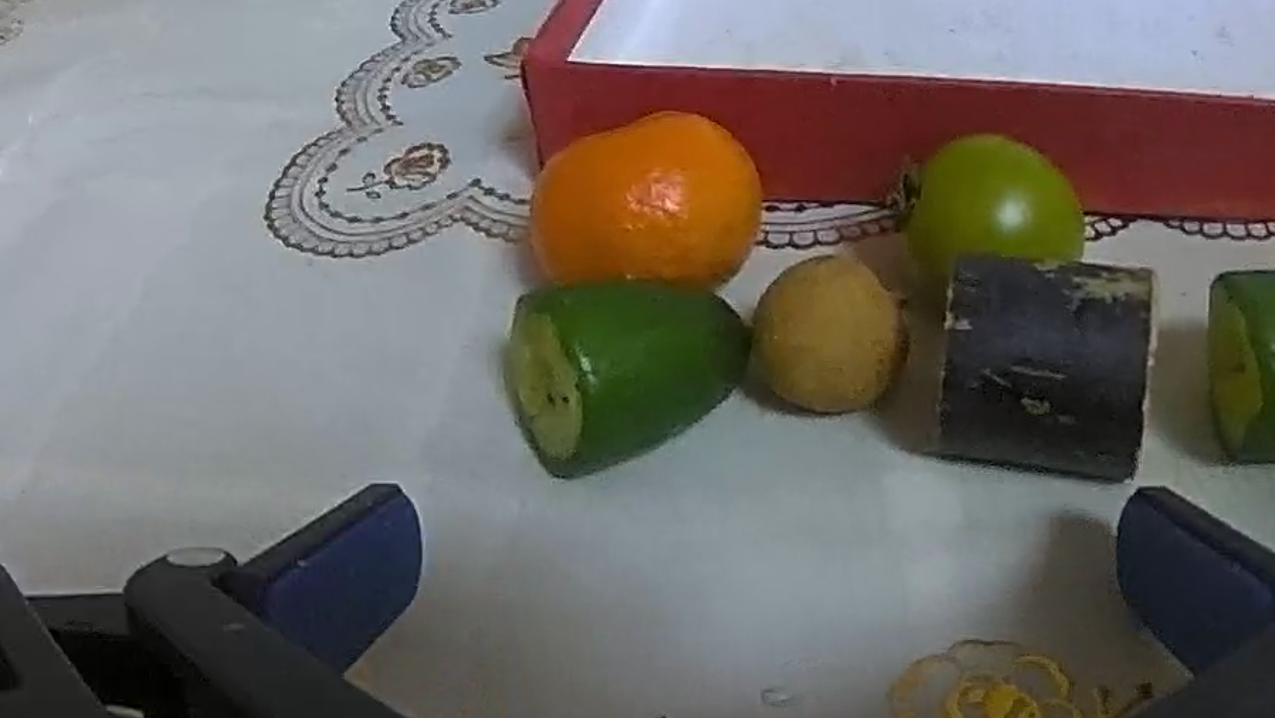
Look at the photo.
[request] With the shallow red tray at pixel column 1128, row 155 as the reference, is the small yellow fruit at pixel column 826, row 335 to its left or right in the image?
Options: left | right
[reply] left
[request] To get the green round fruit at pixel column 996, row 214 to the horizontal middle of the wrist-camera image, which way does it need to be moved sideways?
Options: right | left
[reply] left
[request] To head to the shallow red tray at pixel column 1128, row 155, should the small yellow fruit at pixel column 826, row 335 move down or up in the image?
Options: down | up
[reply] up
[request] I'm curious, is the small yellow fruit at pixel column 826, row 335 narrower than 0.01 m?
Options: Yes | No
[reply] No
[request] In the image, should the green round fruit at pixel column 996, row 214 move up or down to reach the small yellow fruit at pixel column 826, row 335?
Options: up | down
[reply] down
